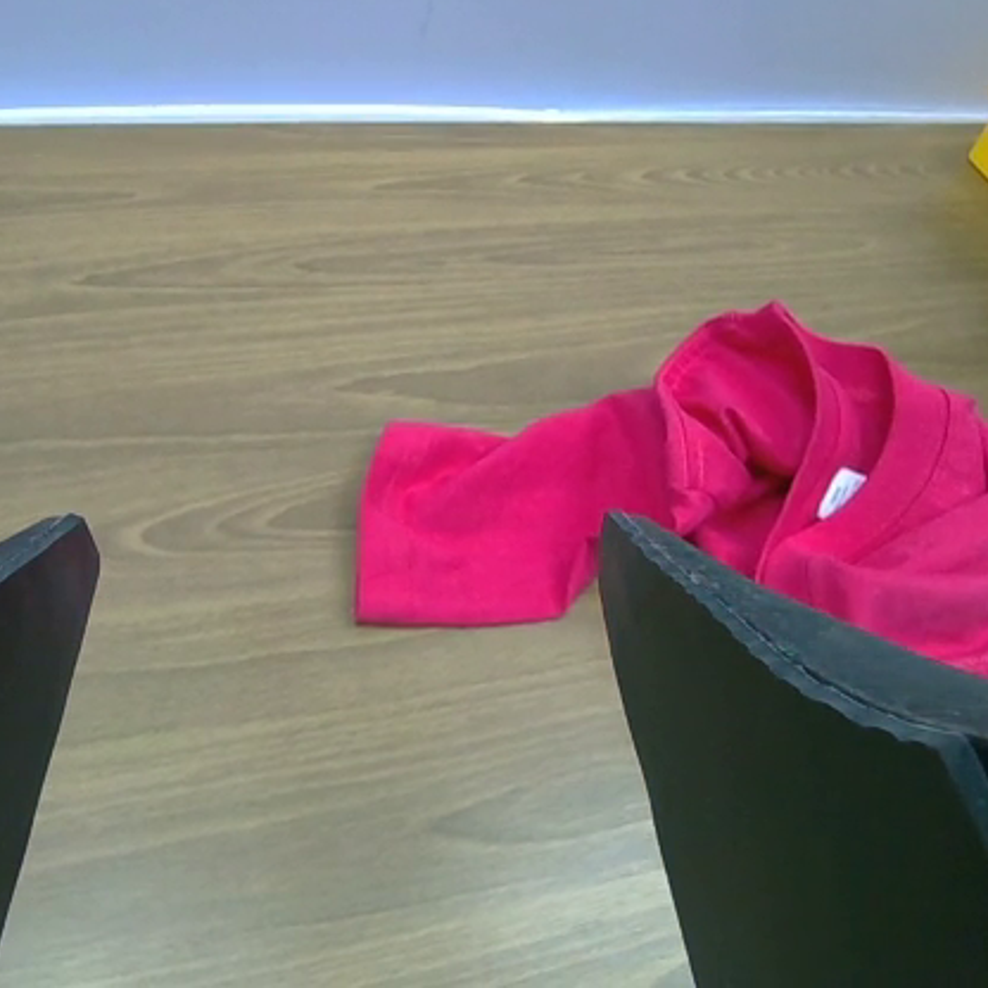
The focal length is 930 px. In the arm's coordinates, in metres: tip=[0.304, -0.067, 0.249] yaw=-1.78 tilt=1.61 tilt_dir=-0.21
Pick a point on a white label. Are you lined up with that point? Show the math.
White label: pixel (846, 483)
Where the gripper would land if lowered vertically: (283, 916)
Gap right in the image ≈ 0.232 m
Gap up in the image ≈ 0.161 m
Image right, in the arm's axes = (cos(yaw), sin(yaw)) = (cos(-1.78), sin(-1.78)) = (-0.208, -0.978)
Image up, in the arm's axes = (-sin(yaw), cos(yaw)) = (0.978, -0.208)
Move = gap right × image right + gap up × image up = 0.232 × (-0.208, -0.978) + 0.161 × (0.978, -0.208) = (0.109, -0.260) m
New position = tip + move = (0.304, -0.067) + (0.109, -0.260) = (0.413, -0.327) m
Distance to move = √(0.109² + (-0.260)²) = 0.282 m
Lined up (within 0.02 m)? 0.282 ≥ 0.02, so no
